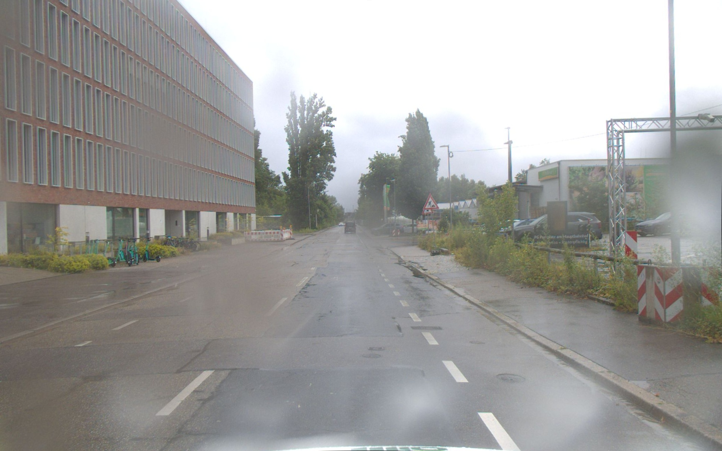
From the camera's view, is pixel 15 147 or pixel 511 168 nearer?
pixel 511 168

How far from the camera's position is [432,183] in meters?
72.7

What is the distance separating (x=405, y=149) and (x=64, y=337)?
66.0 metres

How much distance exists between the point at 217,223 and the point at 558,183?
40916 mm

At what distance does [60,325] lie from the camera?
444 inches

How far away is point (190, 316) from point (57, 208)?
27.0 metres

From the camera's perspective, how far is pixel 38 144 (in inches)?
1267

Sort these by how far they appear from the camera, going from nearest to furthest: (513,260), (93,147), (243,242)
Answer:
(513,260), (93,147), (243,242)

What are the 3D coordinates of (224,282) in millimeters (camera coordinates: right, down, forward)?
(-4633, 1877, 19735)

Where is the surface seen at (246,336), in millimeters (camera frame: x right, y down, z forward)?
(-1773, 1610, 8958)

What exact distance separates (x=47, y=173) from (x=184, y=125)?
956 inches

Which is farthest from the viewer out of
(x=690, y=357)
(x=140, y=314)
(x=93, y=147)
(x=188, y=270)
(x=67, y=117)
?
(x=93, y=147)

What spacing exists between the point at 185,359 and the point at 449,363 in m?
3.27

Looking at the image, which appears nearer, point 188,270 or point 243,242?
point 188,270

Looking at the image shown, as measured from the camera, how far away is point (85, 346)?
29.9 feet

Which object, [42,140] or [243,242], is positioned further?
[243,242]

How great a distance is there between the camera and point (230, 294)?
15.8m

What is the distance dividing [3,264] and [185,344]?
20.0m

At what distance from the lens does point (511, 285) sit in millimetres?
15506

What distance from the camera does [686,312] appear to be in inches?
344

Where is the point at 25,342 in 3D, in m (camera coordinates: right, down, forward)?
(-5.48, 1.84, 9.75)

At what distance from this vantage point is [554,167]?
75.4m

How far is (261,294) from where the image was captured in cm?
1538
